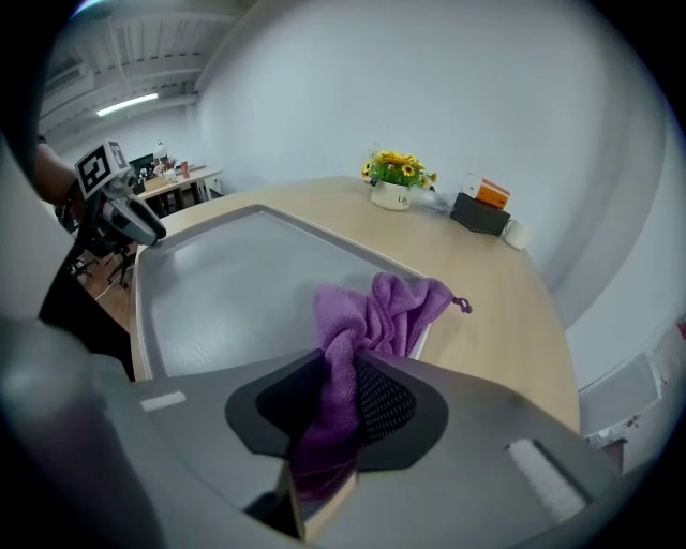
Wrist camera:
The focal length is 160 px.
1. Guess how far the spot at 242,297 is from the lens.
1: 18.5 inches 2: 6.2 inches 3: 10.7 inches
2
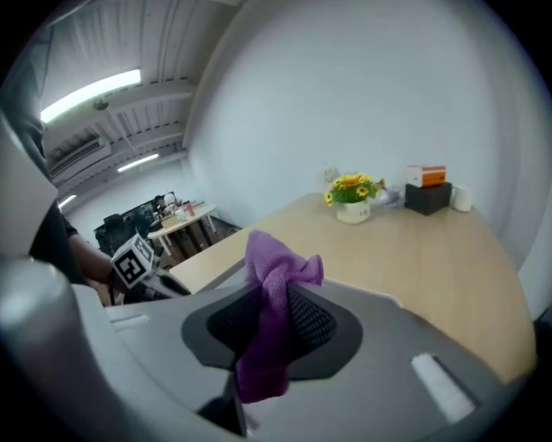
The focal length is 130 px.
2. Guess how far the spot at 335,260 is from the lens.
1: 7.4 inches 2: 12.3 inches
2
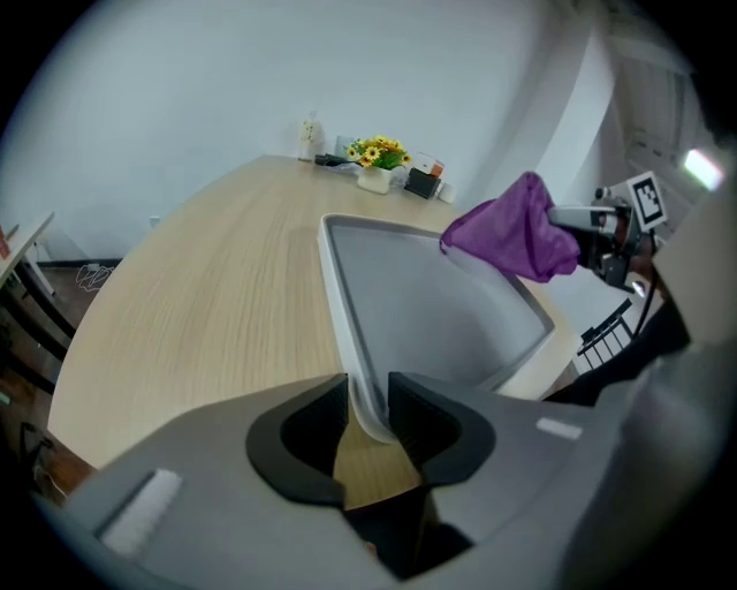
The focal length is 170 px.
3. Guess how far the spot at 264,158 is from the lens.
1: 20.9 inches 2: 10.4 inches
1
